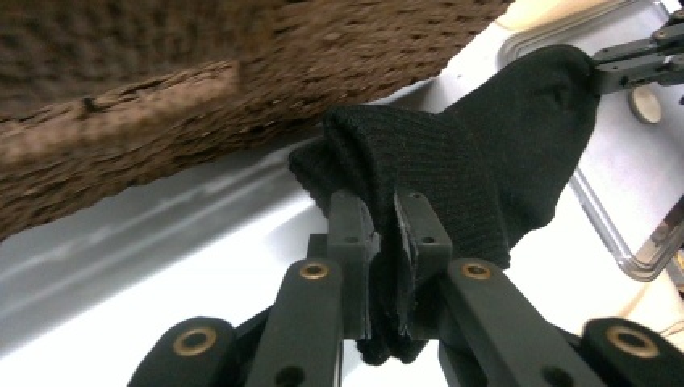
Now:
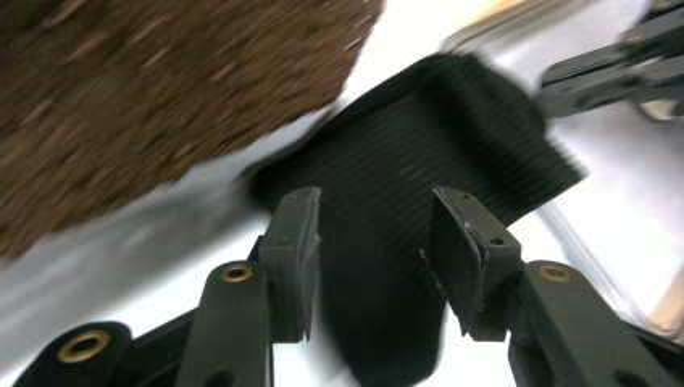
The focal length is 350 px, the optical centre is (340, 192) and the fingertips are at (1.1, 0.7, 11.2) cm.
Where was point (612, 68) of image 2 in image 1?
[646, 56]
